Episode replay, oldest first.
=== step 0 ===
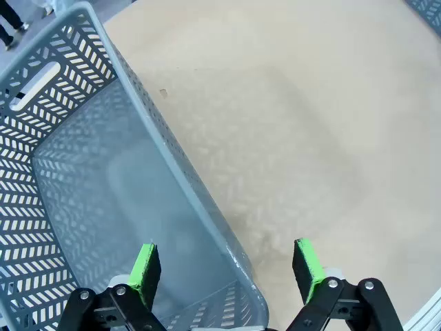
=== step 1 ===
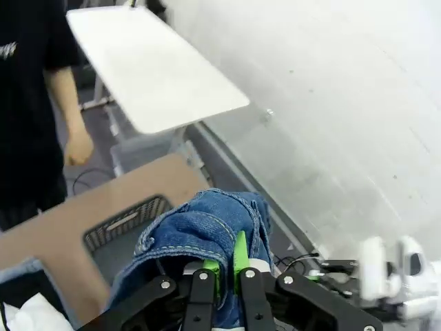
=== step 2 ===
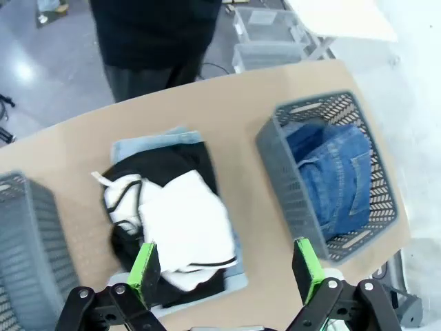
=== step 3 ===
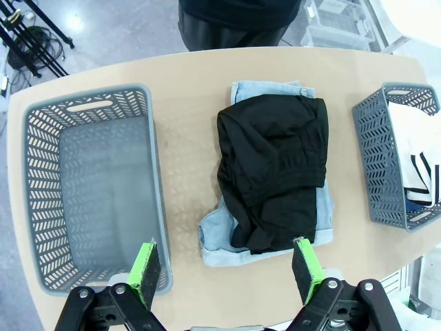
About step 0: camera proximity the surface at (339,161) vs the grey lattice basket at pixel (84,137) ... The surface at (339,161).
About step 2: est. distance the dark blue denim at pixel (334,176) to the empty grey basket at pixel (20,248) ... 62.8 centimeters.
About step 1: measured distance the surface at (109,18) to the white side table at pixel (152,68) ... 64.1 centimeters.
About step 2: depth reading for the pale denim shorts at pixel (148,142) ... 42.1 centimeters.
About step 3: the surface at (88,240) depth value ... 41.6 centimeters.
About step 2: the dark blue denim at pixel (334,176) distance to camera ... 40.6 centimeters.
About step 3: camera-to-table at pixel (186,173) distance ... 45.8 centimeters.
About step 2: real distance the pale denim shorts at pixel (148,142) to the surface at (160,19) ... 26.4 centimeters.
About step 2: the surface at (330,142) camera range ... 42.2 centimeters.
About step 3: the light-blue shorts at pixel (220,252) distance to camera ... 40.4 centimeters.
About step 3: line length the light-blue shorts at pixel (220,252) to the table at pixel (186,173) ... 15.5 centimeters.
